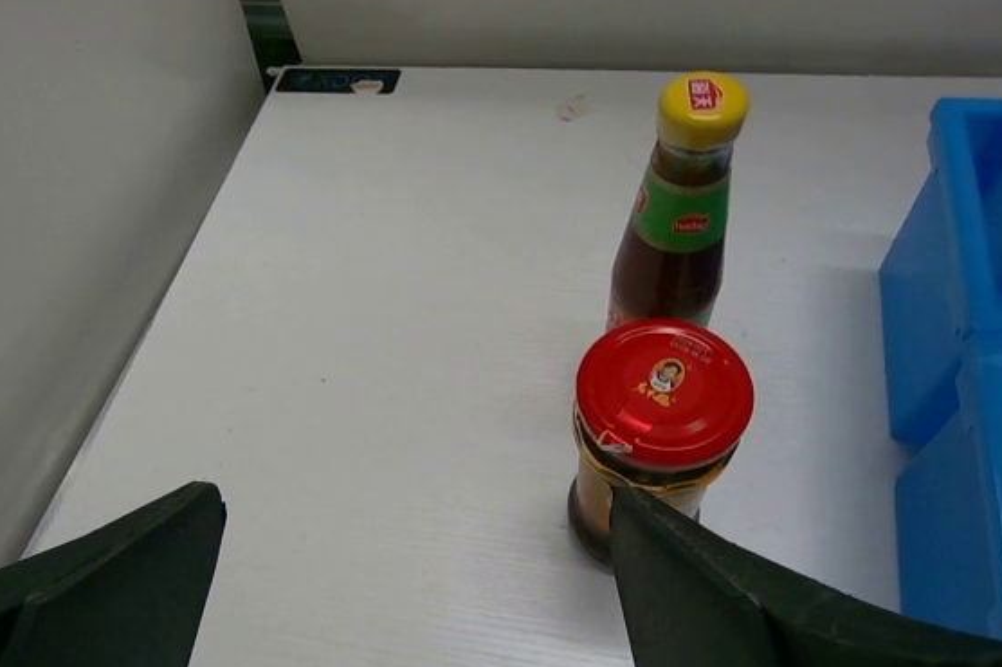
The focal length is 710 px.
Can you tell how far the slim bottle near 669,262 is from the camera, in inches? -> Roughly 12.4 inches from the viewpoint.
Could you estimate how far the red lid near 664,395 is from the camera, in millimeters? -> Its depth is about 263 millimeters.
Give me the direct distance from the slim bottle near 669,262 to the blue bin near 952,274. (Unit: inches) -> They're about 5.1 inches apart.
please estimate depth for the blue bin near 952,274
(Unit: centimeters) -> Its depth is about 31.5 centimeters.
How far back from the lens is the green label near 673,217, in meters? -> It's 0.297 meters away.
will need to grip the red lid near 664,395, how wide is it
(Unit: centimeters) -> That'd be about 6.4 centimeters.
